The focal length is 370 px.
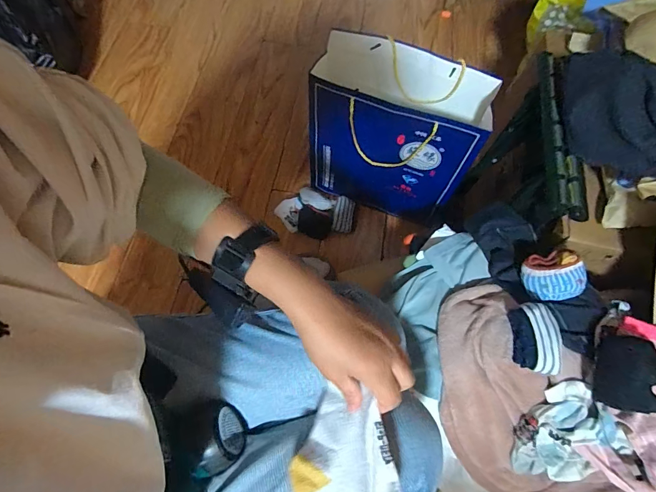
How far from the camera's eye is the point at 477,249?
0.62m

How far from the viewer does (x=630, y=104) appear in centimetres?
47.7

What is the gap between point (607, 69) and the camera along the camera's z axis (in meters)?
0.50

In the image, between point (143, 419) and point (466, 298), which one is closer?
point (143, 419)

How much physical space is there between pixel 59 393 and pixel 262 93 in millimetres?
1022

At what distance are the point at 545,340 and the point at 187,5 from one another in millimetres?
1354

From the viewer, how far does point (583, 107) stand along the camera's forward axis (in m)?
0.52

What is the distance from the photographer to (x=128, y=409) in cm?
24.3

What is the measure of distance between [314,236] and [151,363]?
520mm

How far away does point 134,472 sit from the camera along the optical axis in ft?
0.87

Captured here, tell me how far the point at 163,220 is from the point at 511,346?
458 millimetres

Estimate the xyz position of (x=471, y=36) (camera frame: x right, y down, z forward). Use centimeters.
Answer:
(47.6, -69.3, 122.4)

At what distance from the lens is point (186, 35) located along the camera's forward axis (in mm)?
1147

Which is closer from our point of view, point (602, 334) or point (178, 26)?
point (602, 334)

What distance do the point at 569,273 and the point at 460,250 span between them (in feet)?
0.53

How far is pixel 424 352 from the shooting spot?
554 millimetres

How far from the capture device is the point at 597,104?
50.3 centimetres

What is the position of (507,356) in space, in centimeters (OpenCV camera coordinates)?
(23.8, 14.6, 49.0)

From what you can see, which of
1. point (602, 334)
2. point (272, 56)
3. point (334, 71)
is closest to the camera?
point (602, 334)

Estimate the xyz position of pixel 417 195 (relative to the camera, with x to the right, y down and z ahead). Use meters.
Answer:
(0.198, -0.112, 0.813)

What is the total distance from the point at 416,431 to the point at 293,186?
685mm

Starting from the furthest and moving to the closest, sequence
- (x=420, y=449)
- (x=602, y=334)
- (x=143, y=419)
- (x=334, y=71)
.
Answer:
(x=334, y=71) → (x=602, y=334) → (x=420, y=449) → (x=143, y=419)

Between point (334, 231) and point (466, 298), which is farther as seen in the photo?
point (334, 231)
